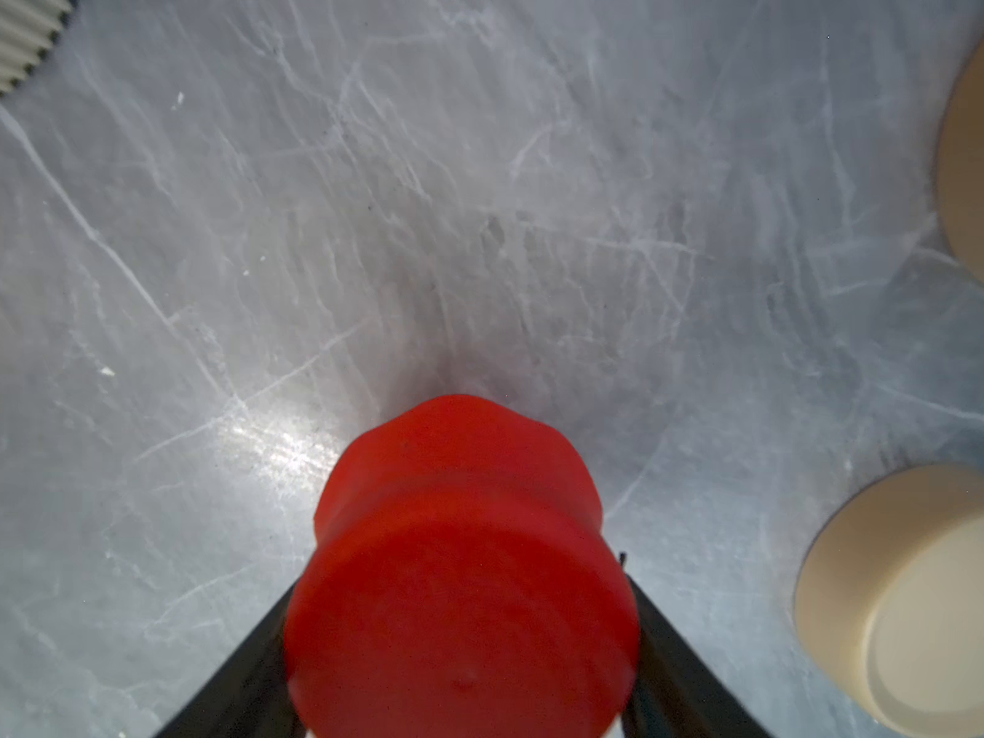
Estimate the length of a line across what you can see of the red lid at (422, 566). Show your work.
Real size ~ 4.9 cm
Opposite edges: (307, 566), (621, 566)
Size in the image = 621 - 307 = 314 px
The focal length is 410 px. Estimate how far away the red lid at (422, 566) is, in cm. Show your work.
Depth = focal length * real size / size in the image = 410 * 4.9 / 314 = 6.4 cm
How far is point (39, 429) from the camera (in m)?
0.117
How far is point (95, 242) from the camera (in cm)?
10.8
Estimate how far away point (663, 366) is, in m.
0.124
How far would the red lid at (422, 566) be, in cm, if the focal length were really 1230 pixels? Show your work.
Depth = focal length * real size / size in the image = 1230 * 4.9 / 314 = 19.2 cm
